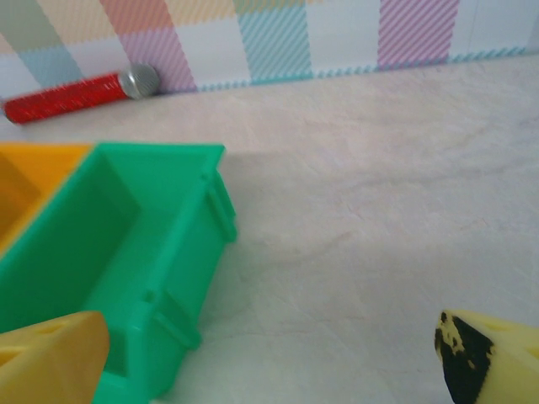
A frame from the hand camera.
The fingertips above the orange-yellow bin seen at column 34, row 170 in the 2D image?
No.
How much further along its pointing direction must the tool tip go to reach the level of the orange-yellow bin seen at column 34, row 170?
0.229m.
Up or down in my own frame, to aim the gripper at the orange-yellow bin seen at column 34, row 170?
Down.
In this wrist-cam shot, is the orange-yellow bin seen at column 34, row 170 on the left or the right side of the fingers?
Left.
